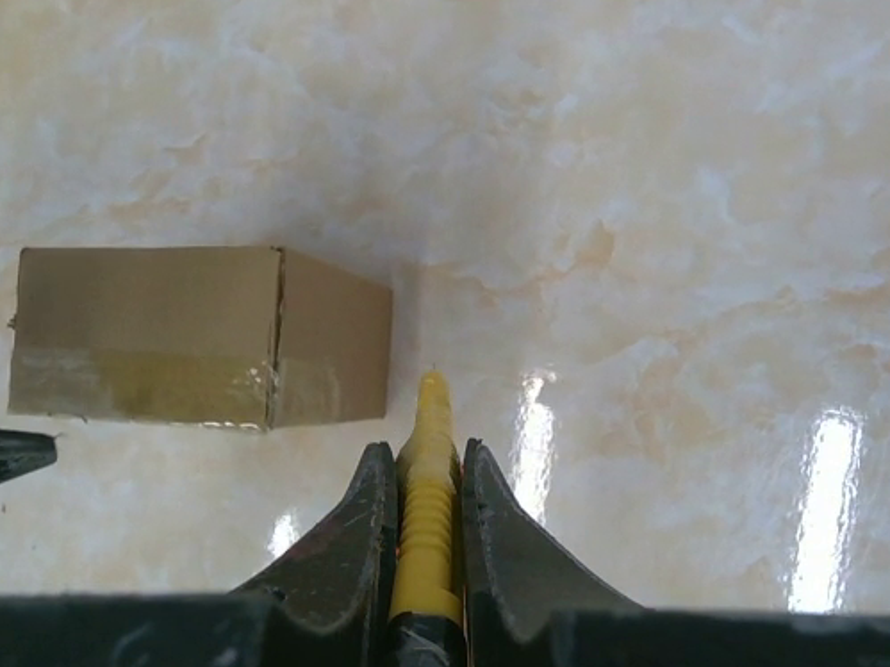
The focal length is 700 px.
[request] Sanity check: how long is the box seen at [261, 336] really, in inches? Digits only.
[reply] 5.8
[request] Camera distance of the box seen at [261, 336], in inches? Digits only.
[reply] 9.0
[request] width of the box seen at [261, 336], in inches? Digits only.
[reply] 2.3
